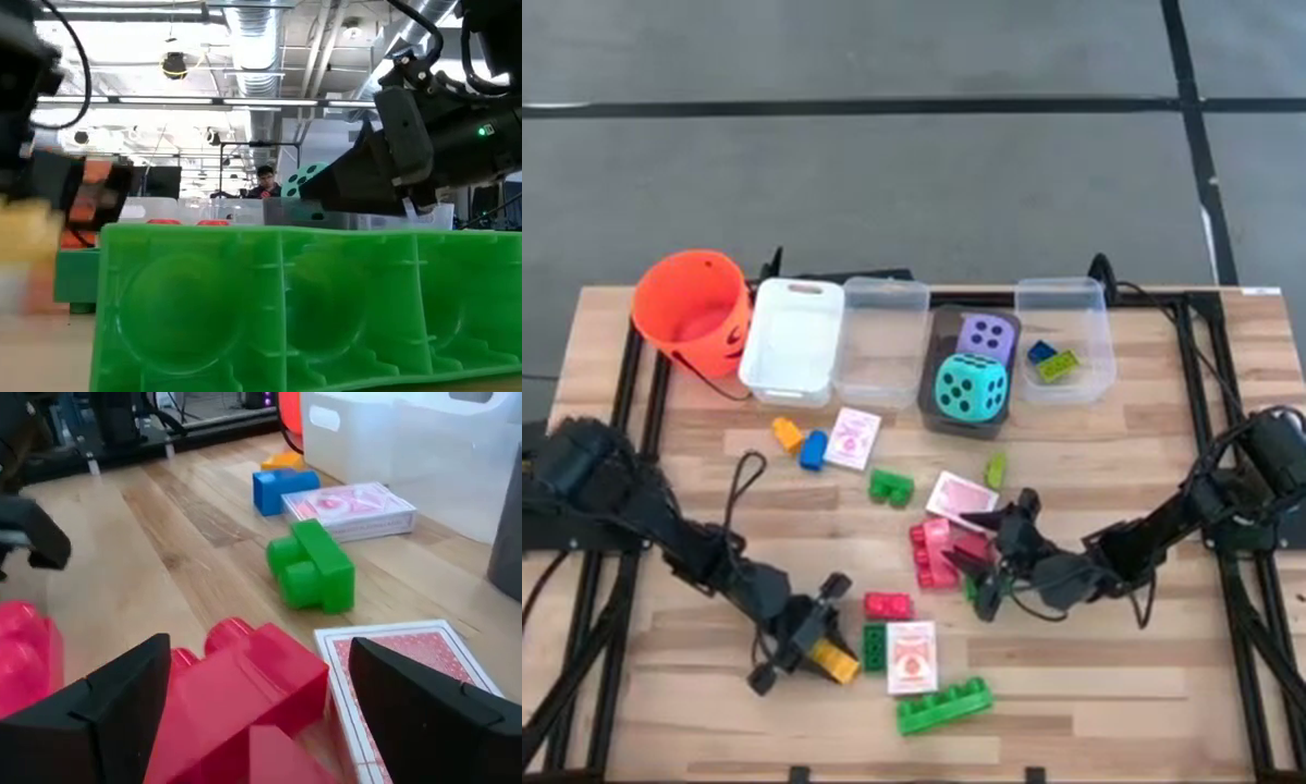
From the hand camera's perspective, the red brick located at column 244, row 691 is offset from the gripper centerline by 29 mm down.
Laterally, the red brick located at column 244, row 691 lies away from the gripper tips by 4 mm to the left.
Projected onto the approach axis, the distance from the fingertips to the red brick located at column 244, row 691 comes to 18 mm.
